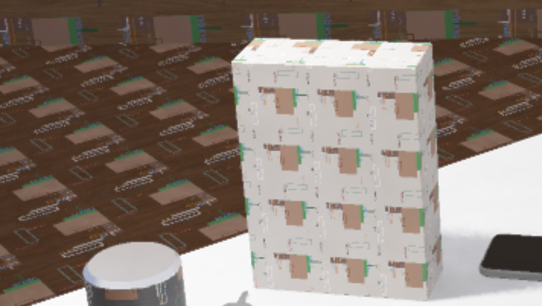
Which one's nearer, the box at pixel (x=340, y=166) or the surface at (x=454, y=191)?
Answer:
The box at pixel (x=340, y=166)
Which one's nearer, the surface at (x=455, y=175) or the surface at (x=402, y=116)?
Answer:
The surface at (x=402, y=116)
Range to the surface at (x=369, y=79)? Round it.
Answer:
Around 1.3 m
